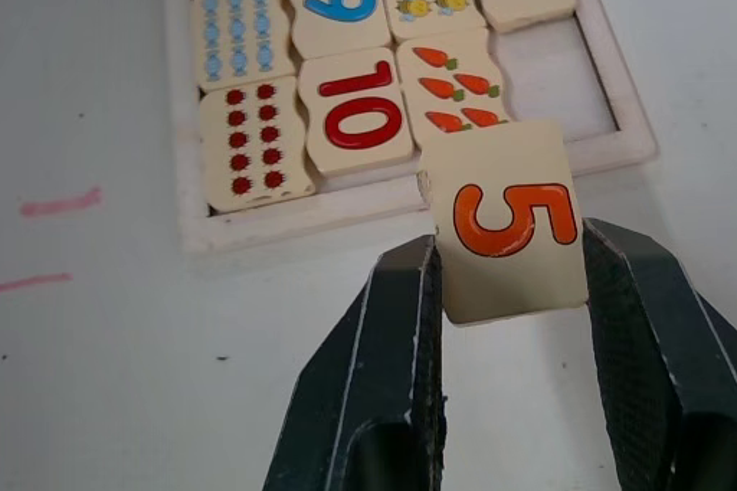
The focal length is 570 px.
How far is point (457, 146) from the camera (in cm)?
10.4
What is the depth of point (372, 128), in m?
0.15
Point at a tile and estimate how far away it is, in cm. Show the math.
Position in the image: (497, 185)
Edge pixels: (486, 128), (522, 312)
Span in pixels = sqrt((522 - 486)^2 + (312 - 128)^2) = 187 px
Physical span ≈ 3.4 cm
Depth = focal length * physical span / span in pixels = 570 * 3.4 / 187 = 10.4 cm
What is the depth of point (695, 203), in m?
0.15
